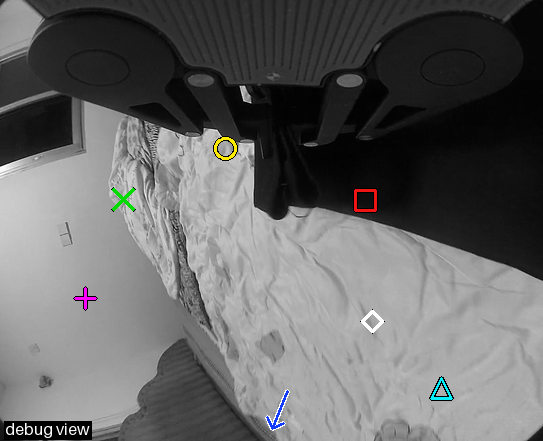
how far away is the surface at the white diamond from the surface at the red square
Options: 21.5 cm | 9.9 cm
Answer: 9.9 cm
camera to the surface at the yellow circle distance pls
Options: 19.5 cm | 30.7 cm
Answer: 30.7 cm
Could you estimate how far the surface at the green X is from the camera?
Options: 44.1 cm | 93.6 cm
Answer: 93.6 cm
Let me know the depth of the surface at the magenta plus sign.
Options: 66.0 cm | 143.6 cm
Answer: 143.6 cm
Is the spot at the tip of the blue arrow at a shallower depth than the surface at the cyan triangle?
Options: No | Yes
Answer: No
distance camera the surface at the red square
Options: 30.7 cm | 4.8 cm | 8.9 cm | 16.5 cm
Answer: 16.5 cm
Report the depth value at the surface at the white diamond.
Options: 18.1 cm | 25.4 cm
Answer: 18.1 cm
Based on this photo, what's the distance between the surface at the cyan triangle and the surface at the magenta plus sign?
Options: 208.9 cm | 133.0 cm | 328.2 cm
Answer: 208.9 cm
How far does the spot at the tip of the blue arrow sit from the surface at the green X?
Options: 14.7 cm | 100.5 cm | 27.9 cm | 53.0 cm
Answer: 100.5 cm
